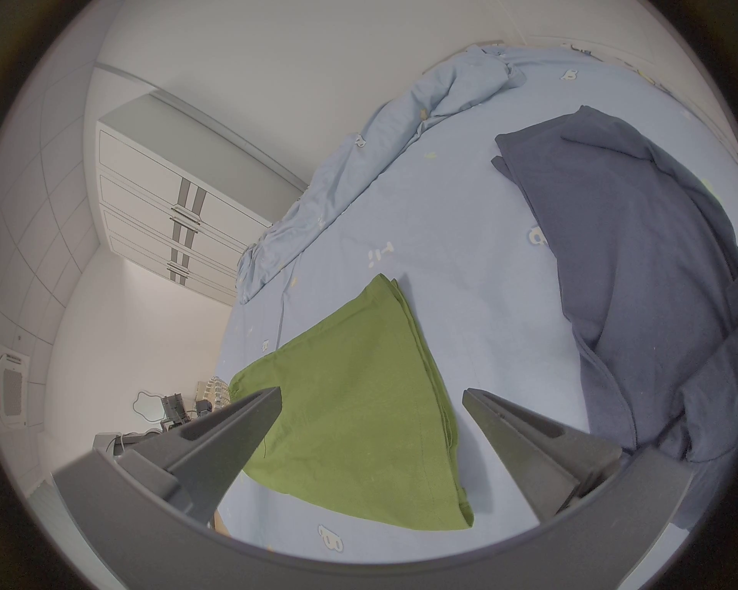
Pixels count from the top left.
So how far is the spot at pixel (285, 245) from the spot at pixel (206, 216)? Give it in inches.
38.2
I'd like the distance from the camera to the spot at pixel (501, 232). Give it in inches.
7.1
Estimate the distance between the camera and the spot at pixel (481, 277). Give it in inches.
7.1
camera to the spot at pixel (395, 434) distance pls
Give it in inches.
6.3
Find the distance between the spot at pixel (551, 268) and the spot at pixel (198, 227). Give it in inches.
68.6
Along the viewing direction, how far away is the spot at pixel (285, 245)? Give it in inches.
24.8
